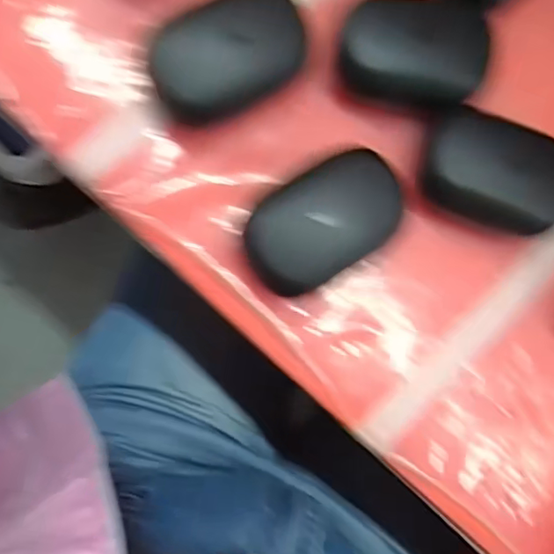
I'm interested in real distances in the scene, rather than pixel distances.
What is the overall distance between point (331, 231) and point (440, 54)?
0.11 m

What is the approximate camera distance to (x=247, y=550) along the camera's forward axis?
1.103 ft

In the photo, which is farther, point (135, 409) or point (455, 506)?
point (135, 409)

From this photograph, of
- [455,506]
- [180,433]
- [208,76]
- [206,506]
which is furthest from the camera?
[180,433]

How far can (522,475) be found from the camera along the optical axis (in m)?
0.31

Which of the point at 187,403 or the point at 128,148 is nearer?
the point at 128,148

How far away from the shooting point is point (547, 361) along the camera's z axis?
1.032 ft

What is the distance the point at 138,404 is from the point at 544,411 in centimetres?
27.6

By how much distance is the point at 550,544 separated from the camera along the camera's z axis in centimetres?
30.1

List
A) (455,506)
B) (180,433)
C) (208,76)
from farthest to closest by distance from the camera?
1. (180,433)
2. (455,506)
3. (208,76)

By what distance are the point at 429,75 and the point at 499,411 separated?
18.6 cm

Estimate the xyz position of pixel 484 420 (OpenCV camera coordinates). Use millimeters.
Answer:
(114, 79, 312)

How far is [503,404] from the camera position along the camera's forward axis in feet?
1.03

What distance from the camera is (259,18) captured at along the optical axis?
0.28 m

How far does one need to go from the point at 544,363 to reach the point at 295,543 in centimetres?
18.0

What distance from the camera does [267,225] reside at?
0.28 m

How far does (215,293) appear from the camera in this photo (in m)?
0.30

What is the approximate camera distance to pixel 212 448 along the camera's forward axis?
1.387 ft

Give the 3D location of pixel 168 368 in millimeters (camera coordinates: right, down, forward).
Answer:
(-84, 71, 442)

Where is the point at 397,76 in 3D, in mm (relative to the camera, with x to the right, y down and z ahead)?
(63, -105, 295)

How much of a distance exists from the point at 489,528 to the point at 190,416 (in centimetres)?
22.1

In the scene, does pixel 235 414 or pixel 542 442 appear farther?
pixel 235 414

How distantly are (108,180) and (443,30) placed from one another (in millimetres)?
193
